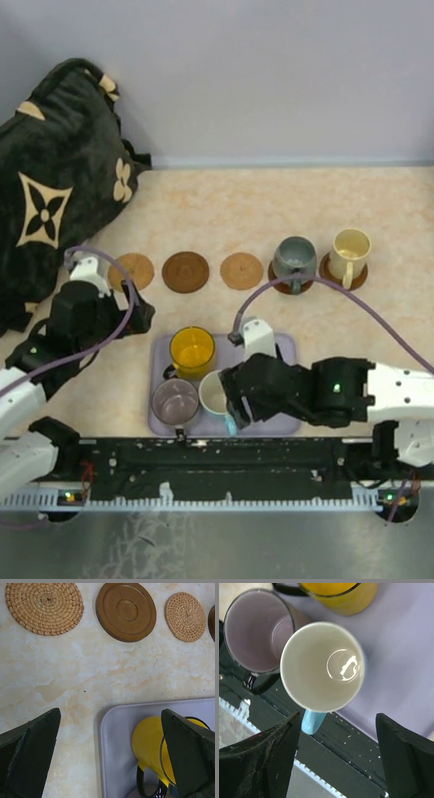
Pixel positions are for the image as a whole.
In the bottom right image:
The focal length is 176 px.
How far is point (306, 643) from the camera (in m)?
0.18
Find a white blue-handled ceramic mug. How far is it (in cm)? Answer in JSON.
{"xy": [321, 666], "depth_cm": 24.5}
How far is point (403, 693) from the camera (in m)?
0.25
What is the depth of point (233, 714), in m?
0.32
